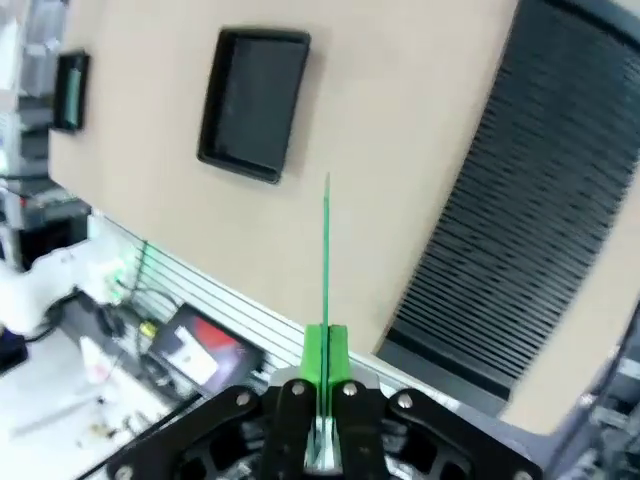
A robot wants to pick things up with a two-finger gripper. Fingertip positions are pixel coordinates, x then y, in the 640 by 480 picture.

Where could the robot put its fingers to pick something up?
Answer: [[260, 52], [263, 19]]

